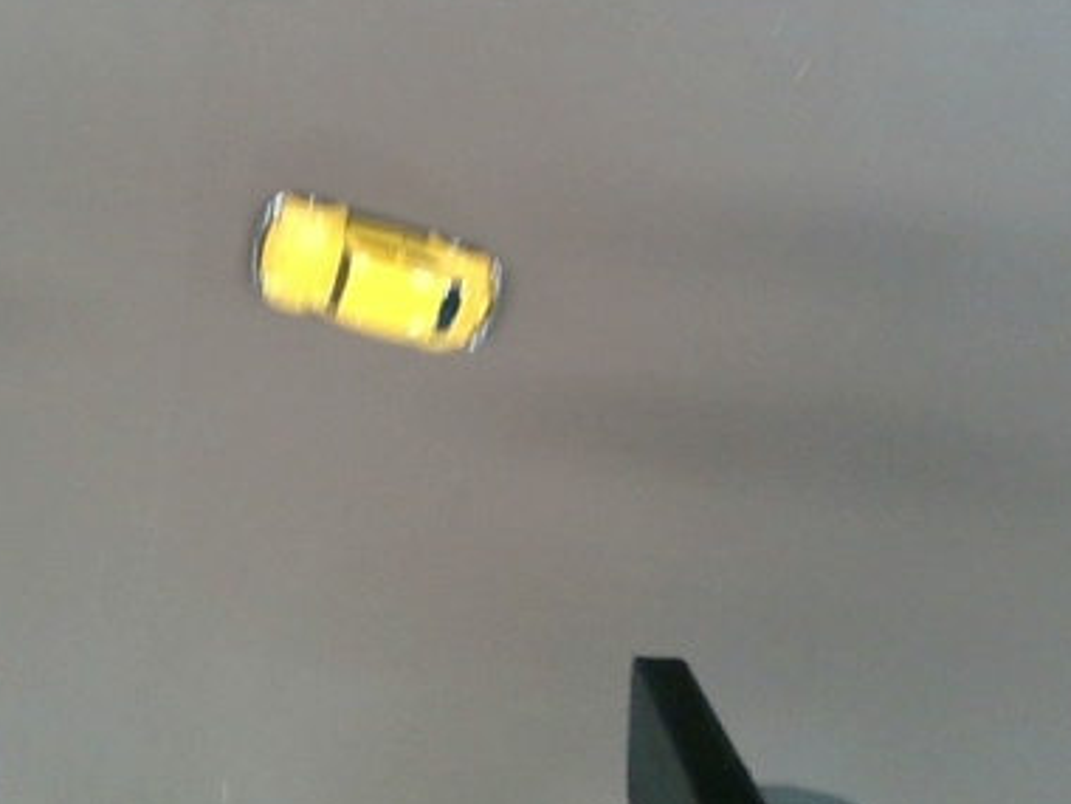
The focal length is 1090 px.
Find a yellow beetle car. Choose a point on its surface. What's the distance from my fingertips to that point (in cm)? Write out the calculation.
Where the fingertips would meet: pixel (318, 681), depth ≈ 16.4 cm
Yellow beetle car: pixel (362, 272), depth ≈ 47.3 cm
Forward = object depth - fingertip depth = 47.3 - 16.4 = 30.9 cm
Right of the fingertips ≈ -0.1 cm
Down from the fingertips ≈ -6.5 cm
Total distance = sqrt(forward^2 + right^2 + down^2) = sqrt(30.9^2 + (-0.1)^2 + (-6.5)^2) = 31.6 cm
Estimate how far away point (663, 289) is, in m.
0.50
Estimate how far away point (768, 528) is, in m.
0.54
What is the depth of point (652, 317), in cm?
50.7
